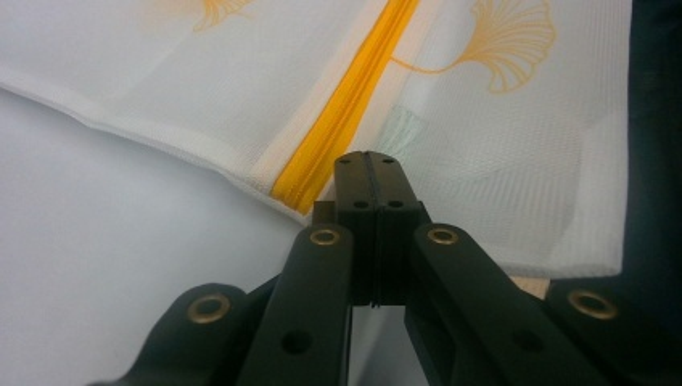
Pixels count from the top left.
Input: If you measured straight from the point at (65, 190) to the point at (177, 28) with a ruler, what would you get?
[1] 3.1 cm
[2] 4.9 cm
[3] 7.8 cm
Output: 3
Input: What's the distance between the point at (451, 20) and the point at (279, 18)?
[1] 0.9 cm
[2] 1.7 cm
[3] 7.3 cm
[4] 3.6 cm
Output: 3
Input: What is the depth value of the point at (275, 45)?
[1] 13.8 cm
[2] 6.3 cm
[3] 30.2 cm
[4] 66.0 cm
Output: 1
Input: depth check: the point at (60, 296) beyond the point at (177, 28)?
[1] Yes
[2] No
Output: 2
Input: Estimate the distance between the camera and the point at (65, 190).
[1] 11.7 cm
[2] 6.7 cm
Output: 1
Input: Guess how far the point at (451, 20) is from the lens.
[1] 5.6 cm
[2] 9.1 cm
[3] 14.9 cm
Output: 3
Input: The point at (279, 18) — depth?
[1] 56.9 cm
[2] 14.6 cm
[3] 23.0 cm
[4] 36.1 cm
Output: 2
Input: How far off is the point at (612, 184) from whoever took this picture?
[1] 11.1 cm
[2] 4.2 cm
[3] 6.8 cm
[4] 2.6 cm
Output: 1
